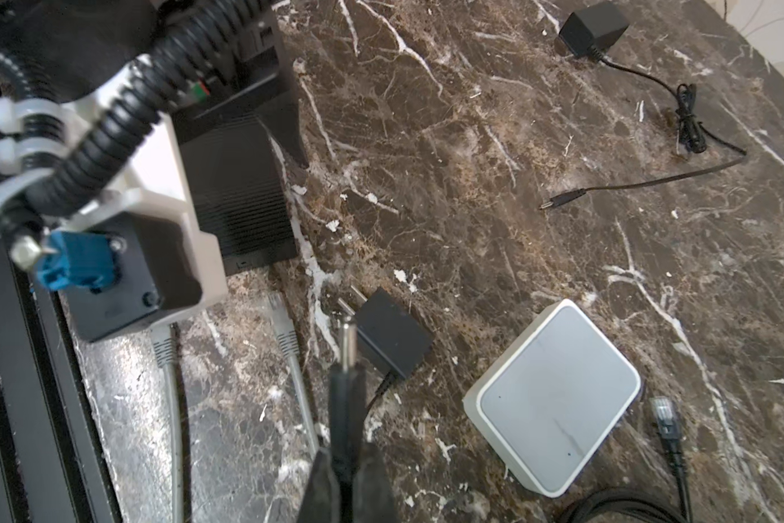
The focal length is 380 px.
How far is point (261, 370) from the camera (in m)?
0.25
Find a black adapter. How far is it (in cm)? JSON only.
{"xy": [594, 25], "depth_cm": 36.4}
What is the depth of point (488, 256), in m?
0.30
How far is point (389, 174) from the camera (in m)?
0.31
